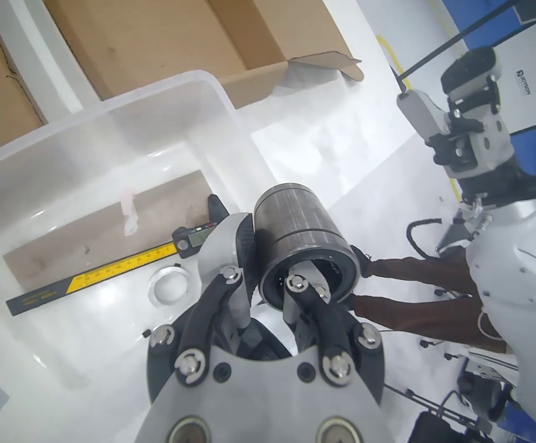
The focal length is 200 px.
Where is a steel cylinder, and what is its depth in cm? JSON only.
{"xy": [301, 243], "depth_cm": 9.9}
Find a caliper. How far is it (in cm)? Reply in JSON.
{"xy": [105, 268], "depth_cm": 20.1}
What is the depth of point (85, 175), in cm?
19.2
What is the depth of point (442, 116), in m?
0.164
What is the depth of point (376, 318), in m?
1.033
